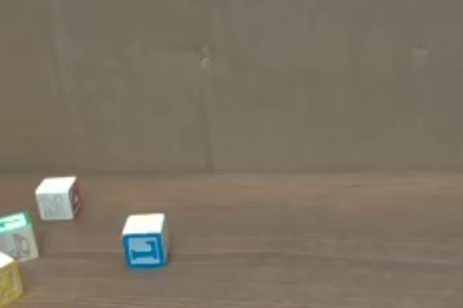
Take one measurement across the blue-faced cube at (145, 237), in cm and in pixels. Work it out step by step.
True span ≈ 3.8 cm
Endpoints: (145, 216), (145, 266)
Span in pixels = 266 - 216 = 50 px
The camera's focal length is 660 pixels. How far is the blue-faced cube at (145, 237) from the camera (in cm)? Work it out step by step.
Depth = focal length · true span / span in pixels = 660 · 3.8 / 50 = 50.2 cm
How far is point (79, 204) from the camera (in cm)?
60.4
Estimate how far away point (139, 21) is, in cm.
60.6
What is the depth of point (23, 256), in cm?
52.6
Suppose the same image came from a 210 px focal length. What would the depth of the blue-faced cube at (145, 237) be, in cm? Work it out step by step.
Depth = focal length · true span / span in pixels = 210 · 3.8 / 50 = 16.0 cm
